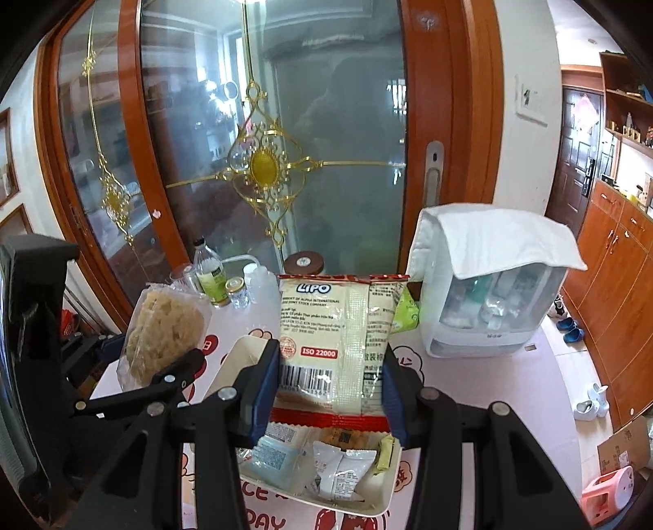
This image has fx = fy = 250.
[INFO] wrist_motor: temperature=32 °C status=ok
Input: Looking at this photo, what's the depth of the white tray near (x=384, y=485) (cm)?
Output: 26.6 centimetres
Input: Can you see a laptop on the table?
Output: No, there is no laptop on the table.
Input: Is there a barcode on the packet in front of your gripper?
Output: Yes, the packet has a barcode printed on it.
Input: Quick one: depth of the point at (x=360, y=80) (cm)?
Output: 35.4 centimetres
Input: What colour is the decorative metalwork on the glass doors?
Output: The decorative metalwork is gold.
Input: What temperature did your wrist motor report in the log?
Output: The wrist motor reported 32 °C.
